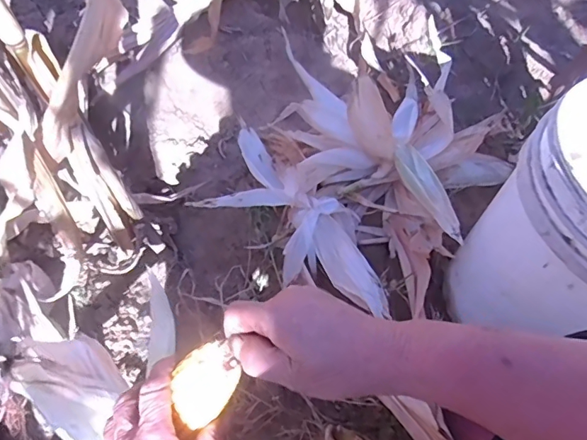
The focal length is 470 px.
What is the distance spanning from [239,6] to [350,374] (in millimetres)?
1150

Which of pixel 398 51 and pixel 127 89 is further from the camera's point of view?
pixel 398 51

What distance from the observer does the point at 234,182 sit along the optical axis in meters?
0.937

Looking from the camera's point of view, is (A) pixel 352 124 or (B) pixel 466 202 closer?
(A) pixel 352 124

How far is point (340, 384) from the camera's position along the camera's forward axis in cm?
29.9

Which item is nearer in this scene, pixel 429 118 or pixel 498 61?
pixel 429 118

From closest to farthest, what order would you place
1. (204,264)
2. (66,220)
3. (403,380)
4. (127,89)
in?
1. (403,380)
2. (66,220)
3. (204,264)
4. (127,89)

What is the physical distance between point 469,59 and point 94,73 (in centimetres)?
90.8

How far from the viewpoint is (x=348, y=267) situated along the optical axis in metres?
0.776

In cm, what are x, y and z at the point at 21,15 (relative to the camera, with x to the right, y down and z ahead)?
(-72.3, -54.5, 124.3)

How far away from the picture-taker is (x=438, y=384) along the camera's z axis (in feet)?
0.953

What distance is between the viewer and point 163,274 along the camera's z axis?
92.6 cm

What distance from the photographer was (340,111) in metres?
0.816

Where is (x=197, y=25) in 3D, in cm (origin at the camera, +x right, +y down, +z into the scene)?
(-23.8, -48.2, 115.4)

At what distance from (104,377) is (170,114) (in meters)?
0.730

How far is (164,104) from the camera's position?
1078 mm

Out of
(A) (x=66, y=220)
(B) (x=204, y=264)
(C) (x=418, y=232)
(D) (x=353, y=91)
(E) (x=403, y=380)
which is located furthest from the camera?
(B) (x=204, y=264)

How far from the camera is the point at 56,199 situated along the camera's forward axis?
23.37 inches

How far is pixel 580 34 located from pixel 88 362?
136.1 cm

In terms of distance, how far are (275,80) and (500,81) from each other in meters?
0.557

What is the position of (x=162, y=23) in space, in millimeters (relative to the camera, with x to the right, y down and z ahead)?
(-305, -457, 1087)

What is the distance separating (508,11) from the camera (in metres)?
1.248

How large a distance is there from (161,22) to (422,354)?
3.417 feet
